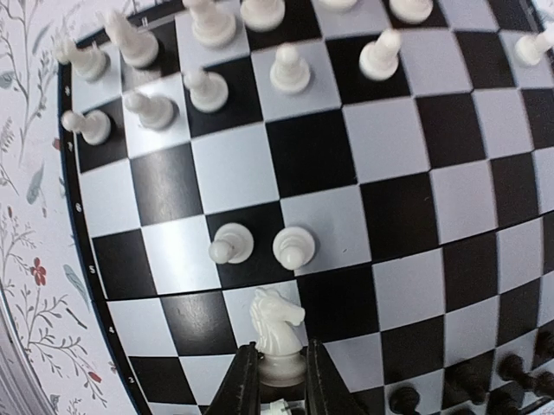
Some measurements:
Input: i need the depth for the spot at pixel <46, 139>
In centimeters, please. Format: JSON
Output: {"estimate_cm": 14.1}
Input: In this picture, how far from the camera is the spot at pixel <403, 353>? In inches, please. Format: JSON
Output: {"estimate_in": 4.5}
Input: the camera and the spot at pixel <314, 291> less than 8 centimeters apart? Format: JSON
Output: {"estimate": false}
